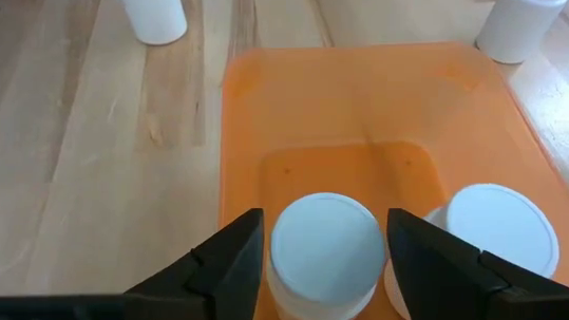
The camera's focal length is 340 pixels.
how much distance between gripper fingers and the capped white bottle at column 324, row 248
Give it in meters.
0.010 m
